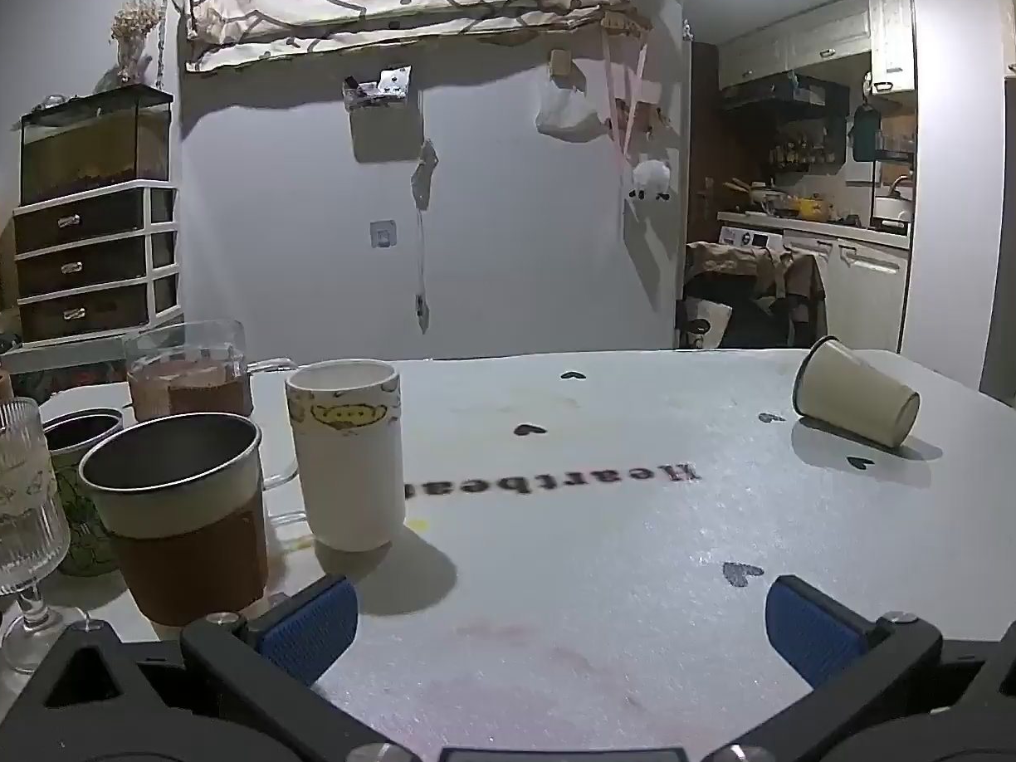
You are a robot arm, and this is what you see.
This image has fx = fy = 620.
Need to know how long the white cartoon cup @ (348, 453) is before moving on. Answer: 11.4 centimeters
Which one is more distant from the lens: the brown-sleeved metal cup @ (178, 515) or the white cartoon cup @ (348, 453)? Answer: The white cartoon cup
